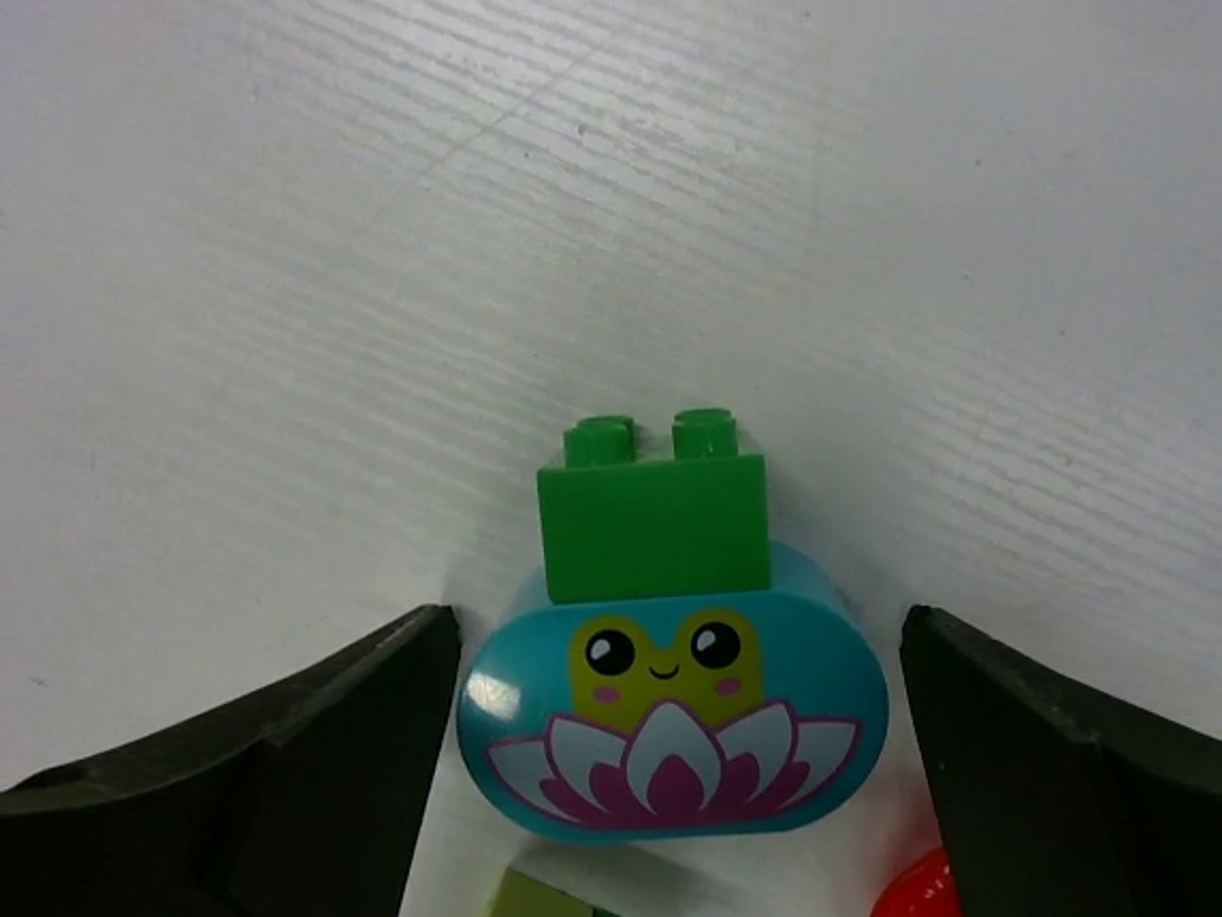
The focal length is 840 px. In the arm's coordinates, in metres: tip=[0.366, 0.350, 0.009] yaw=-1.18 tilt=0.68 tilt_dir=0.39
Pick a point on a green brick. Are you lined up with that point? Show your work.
Green brick: at (636, 521)
Where the gripper would land if lowered straight down: (675, 625)
Gap right in the picture ≈ -0.005 m
Gap up in the picture ≈ 0.025 m
Picture right, in the arm's axes = (cos(yaw), sin(yaw)) = (cos(-1.18), sin(-1.18)) = (0.381, -0.925)
Picture up, in the arm's axes = (-sin(yaw), cos(yaw)) = (0.925, 0.381)
Move = gap right × picture right + gap up × picture up = -0.005 × (0.381, -0.925) + 0.025 × (0.925, 0.381) = (0.021, 0.014) m
Goal = tip + move = (0.366, 0.350) + (0.021, 0.014) = (0.387, 0.364) m
Length of the move = √(0.021² + 0.014²) = 0.025 m
Lined up (within 0.02 m)? 0.025 ≥ 0.02, so no
